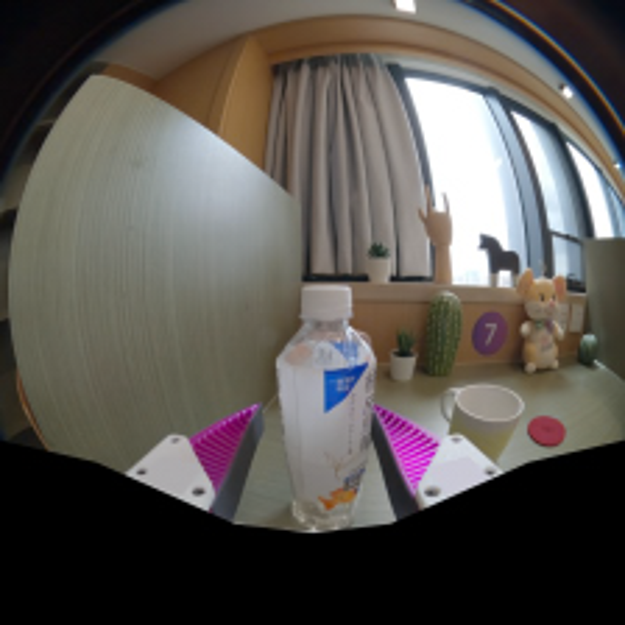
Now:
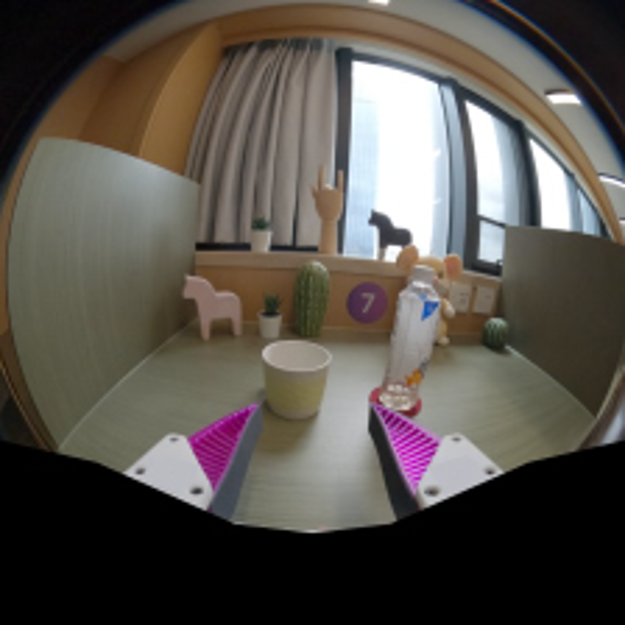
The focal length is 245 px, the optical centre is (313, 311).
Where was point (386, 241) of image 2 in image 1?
[497, 266]
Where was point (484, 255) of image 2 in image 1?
[558, 271]
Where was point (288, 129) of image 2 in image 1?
[373, 150]
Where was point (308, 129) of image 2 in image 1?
[392, 150]
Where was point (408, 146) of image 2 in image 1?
[479, 164]
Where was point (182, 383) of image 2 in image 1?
hidden
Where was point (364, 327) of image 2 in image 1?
[486, 360]
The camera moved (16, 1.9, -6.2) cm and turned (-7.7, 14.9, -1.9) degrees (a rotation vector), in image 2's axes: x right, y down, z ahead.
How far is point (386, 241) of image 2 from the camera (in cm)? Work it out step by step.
In image 1: (497, 266)
Lens distortion: too large to triangulate
Estimated depth ≈ 69.6 cm
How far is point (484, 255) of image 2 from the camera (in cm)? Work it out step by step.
In image 1: (558, 271)
Lens distortion: too large to triangulate
Estimated depth ≈ 117.6 cm
